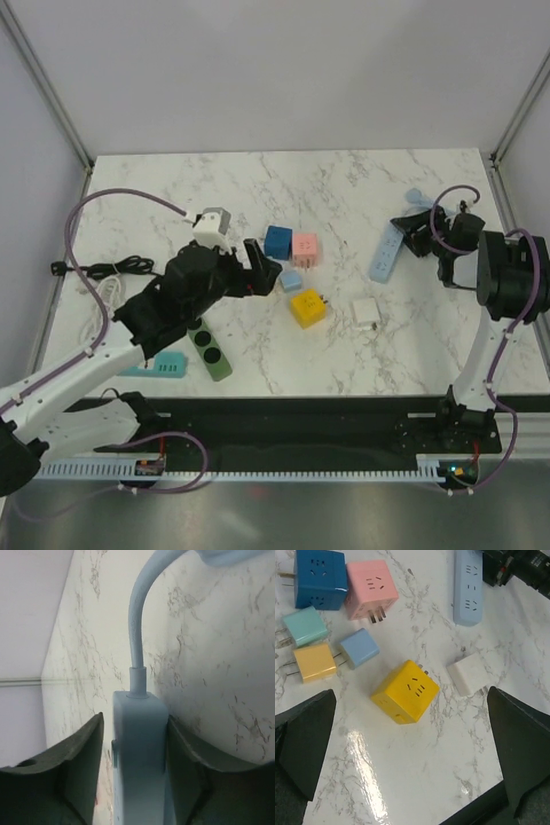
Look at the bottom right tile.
estimated width of the plug at pixel (469, 674) = 6 centimetres
camera range to the plug at pixel (469, 674) = 42 centimetres
the strip at pixel (467, 584) distance to camera = 48 centimetres
